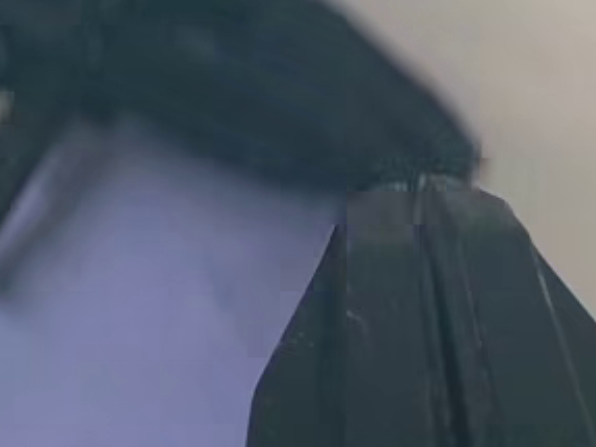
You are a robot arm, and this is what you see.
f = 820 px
Of the surface at (389, 94) and the surface at (393, 200), the one with the larger depth is the surface at (389, 94).
The surface at (119, 48) sits 12.9 centimeters from the camera.
The distance from the camera to the surface at (430, 111) is 13.9 centimeters.
Measured point to point, the surface at (254, 69) and the surface at (430, 111) are 3.2 centimeters apart.
Measured from the camera, the farther of the surface at (254, 69) and the surface at (499, 275) is the surface at (254, 69).
A straight line from the surface at (393, 200) to the surface at (372, 156) would be 5.1 centimeters long.
The surface at (389, 94) and the surface at (119, 48) sit about 4.5 centimeters from each other.
The scene depth at the surface at (372, 156) is 13.4 centimeters.
